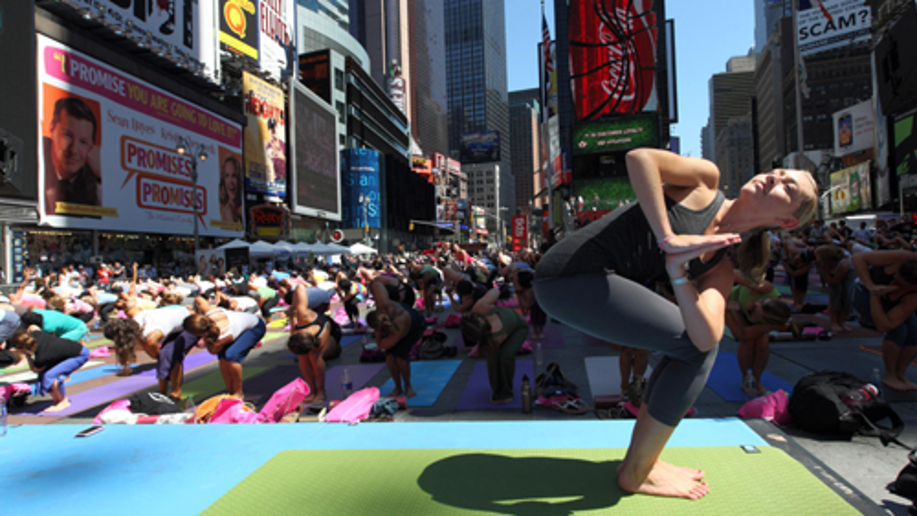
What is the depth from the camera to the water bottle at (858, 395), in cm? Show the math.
Opposite edges: (844, 402), (878, 388)
Physical size across the line of sight ≈ 29.3 cm
Apparent size = √((878 - 844)² + (402 - 388)²) = 37 px
Focal length ≈ 510 px
Depth = focal length · physical size / apparent size = 510 · 29.3 / 37 = 403.9 cm
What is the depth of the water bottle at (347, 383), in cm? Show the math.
Opposite edges: (345, 368), (348, 395)
Physical size across the line of sight ≈ 32.4 cm
Apparent size = √((348 - 345)² + (395 - 368)²) = 27 px
Depth = focal length · physical size / apparent size = 510 · 32.4 / 27 = 612.0 cm
